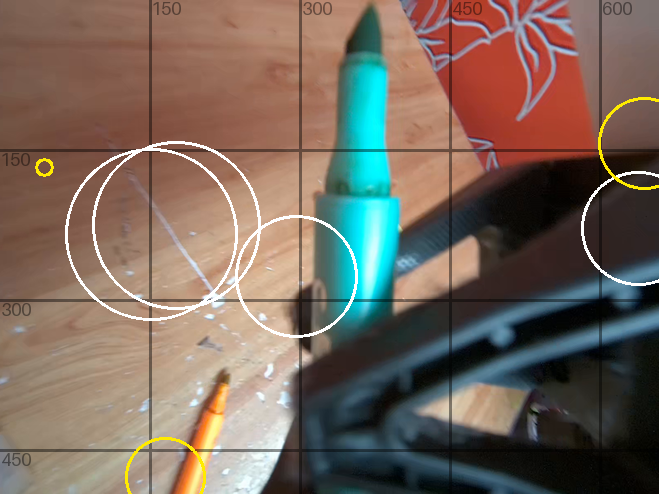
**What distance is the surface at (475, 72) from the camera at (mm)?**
567

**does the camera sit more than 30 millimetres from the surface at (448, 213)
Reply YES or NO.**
YES

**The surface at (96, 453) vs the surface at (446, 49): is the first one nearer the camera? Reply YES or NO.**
YES

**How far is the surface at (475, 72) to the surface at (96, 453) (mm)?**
764

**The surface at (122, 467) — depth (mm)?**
200

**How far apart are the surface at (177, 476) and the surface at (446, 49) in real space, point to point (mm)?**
776

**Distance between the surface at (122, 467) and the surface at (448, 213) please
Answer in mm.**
261

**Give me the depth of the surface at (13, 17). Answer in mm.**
228

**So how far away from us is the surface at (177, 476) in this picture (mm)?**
213

